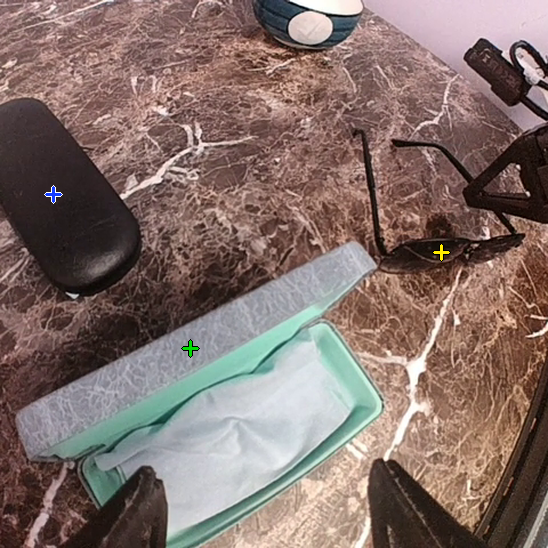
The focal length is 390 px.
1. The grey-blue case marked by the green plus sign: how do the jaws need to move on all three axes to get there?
1.0 in left, 0.4 in up, 1.8 in forward.
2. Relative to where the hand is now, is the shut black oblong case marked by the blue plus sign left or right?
Left.
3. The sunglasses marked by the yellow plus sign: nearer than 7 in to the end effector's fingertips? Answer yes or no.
No.
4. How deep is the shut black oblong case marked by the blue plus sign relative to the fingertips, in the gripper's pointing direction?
5.3 in.
